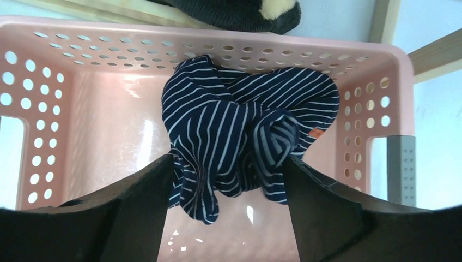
### What lateral correction lines the TCP up with the pink basket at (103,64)?
left: 11.5 centimeters

### The navy striped underwear is to the right of the end effector, true?
yes

### How far ahead of the fingertips, along the approach axis, is the navy striped underwear?
around 2.3 centimeters

